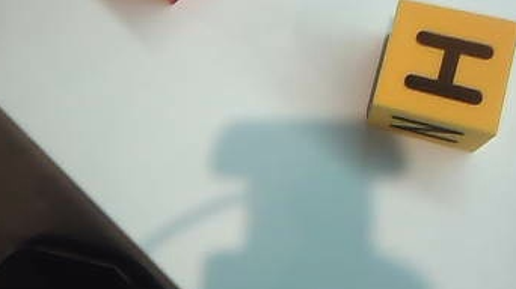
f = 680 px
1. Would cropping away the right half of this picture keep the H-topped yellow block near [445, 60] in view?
no
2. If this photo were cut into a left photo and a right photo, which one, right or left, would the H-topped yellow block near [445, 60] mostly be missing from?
left
